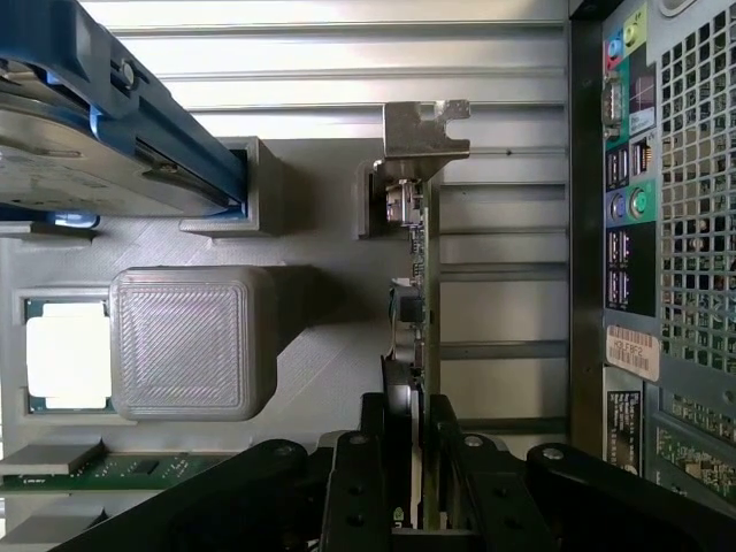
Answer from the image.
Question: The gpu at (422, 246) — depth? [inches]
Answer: 5.6 inches

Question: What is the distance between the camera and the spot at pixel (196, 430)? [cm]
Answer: 22.4 centimetres

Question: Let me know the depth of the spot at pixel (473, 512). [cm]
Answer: 7.8 centimetres

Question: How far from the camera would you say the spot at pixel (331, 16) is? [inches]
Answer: 8.9 inches

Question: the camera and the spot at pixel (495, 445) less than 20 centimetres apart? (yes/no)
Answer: yes

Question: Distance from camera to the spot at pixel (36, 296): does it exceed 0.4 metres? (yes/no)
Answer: no

